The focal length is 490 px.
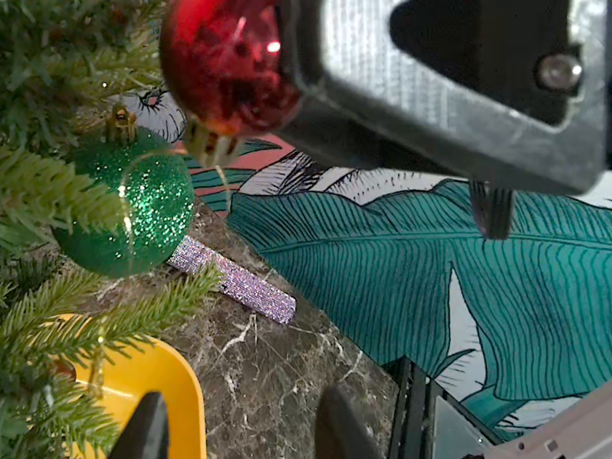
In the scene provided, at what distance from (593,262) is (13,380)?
0.729m

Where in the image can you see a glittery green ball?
(137, 204)

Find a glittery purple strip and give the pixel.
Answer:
[234, 279]

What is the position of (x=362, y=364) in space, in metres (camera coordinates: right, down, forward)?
(0.071, 0.171, 0.754)

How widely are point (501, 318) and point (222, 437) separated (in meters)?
0.443

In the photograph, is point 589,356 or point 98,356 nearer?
point 98,356

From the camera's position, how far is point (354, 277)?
0.820 metres

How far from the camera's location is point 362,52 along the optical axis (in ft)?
0.241

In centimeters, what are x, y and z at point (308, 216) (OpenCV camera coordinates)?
(-0.1, -2.5, 80.6)

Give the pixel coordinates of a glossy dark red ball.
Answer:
(222, 45)

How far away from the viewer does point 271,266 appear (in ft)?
2.558

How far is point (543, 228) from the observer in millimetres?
712

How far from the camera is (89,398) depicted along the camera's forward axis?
8.01 inches

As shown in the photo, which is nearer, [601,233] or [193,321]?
[193,321]

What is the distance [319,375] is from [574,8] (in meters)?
0.626

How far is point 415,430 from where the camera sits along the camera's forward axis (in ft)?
2.397

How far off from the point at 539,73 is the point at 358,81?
4.4cm

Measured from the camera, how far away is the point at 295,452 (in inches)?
22.69

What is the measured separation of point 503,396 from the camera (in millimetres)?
817

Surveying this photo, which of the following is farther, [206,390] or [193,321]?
[193,321]
